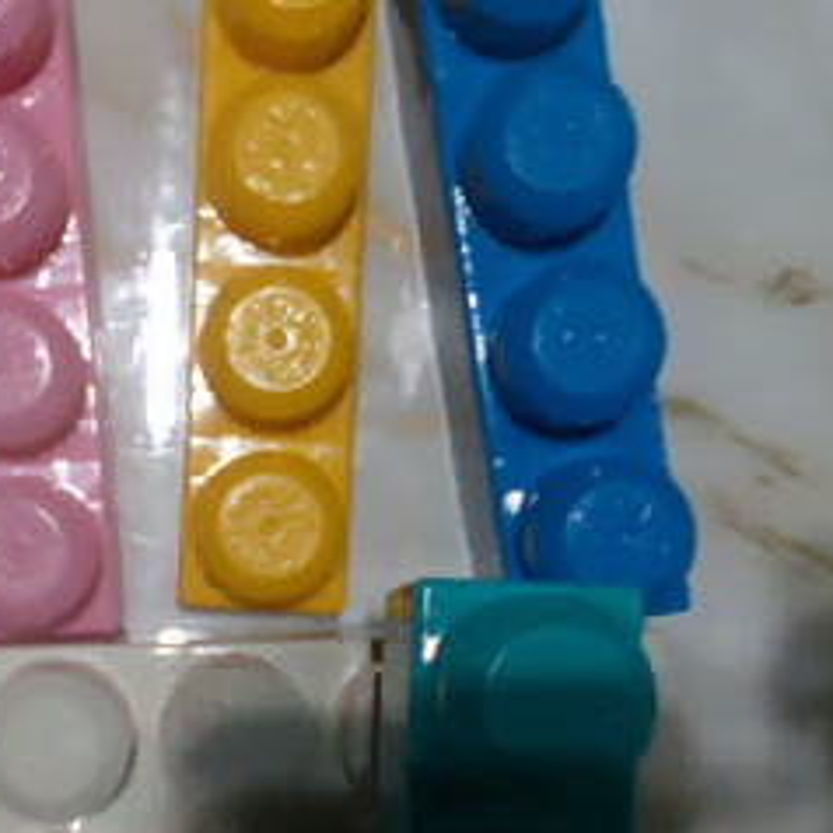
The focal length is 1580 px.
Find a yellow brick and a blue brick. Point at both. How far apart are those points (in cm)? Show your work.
Yellow brick: pixel (281, 187), depth ~ 26.9 cm
Blue brick: pixel (554, 341), depth ~ 25.2 cm
Difference in the image plane ~ 5.2 cm
Depth difference = 26.9 - 25.2 = 1.7 cm
Total distance = sqrt(difference in the image plane**2 + depth difference**2) = sqrt(5.2**2 + 1.7**2) = 5.5 cm
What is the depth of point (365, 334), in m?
0.307
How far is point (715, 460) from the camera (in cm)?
31.1
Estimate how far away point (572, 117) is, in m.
0.251
